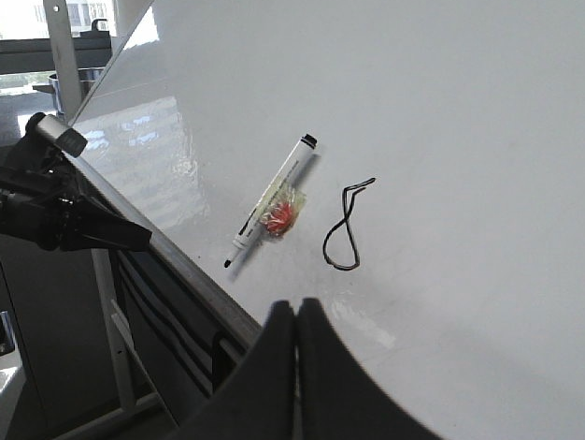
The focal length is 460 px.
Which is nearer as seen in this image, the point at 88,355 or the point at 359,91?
the point at 359,91

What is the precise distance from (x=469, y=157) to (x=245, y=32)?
0.381 m

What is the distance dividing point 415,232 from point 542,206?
0.265 ft

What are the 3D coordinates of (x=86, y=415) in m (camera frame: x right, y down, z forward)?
(-0.531, 0.502, 1.207)

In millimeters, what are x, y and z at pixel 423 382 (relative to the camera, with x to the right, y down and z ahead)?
(79, 97, 279)

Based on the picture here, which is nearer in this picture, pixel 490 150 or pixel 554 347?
pixel 554 347

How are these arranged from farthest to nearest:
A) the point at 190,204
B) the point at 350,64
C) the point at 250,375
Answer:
1. the point at 190,204
2. the point at 350,64
3. the point at 250,375

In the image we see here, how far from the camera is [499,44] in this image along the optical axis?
1.096ft

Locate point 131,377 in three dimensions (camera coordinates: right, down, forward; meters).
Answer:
(-0.424, 0.414, 1.228)

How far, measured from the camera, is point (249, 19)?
592 millimetres

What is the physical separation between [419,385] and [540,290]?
3.52 inches

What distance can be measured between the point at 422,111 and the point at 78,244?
324 millimetres

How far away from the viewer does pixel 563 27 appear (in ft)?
1.005

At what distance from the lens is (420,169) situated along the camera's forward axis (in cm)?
34.0

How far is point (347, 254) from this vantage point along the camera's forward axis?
353 mm

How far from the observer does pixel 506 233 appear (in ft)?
0.927

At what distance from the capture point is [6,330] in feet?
1.688

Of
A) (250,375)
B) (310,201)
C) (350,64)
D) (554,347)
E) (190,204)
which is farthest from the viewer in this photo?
(190,204)

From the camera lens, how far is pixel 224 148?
0.522 m

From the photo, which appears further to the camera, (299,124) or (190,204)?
(190,204)

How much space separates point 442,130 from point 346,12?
7.91 inches

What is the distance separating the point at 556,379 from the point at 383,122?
0.226 meters

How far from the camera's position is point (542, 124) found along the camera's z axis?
293mm
